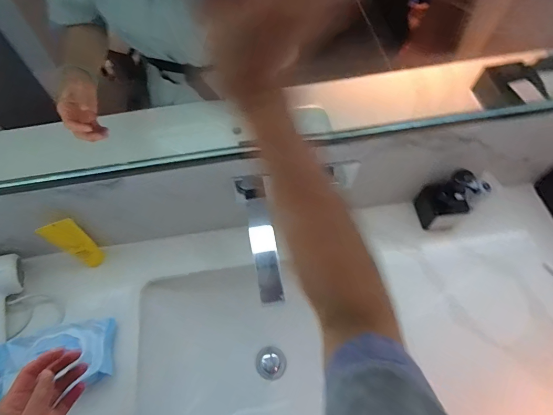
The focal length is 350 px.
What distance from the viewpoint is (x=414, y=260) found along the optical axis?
2.617 feet

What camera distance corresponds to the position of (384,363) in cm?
24.0

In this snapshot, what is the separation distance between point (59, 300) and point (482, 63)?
1.090 metres

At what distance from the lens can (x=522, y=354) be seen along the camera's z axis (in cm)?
65.6

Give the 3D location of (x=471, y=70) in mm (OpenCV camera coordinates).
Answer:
(468, -331, 876)

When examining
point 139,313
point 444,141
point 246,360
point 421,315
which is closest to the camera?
point 444,141

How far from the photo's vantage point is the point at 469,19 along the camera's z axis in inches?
50.66

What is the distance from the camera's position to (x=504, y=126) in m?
0.566

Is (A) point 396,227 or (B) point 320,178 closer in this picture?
(B) point 320,178

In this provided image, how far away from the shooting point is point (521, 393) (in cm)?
64.3

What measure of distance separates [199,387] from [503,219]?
67.7 cm

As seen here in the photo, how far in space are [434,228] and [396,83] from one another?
42.4 centimetres

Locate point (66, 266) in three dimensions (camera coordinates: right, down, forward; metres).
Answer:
(-0.432, 0.122, 0.679)

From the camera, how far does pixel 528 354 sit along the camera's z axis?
65.1 cm

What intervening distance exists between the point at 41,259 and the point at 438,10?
1496 mm

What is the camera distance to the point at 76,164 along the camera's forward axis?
1065mm

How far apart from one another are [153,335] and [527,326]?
68.4 cm

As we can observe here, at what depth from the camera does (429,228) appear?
27.66 inches

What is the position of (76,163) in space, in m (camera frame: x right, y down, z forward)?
(-0.646, -0.141, 1.065)

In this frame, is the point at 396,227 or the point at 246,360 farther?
the point at 396,227

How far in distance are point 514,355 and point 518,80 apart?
641 millimetres

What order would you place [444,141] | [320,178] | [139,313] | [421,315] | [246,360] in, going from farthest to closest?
[421,315] → [246,360] → [139,313] → [444,141] → [320,178]

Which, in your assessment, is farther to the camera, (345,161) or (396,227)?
(396,227)
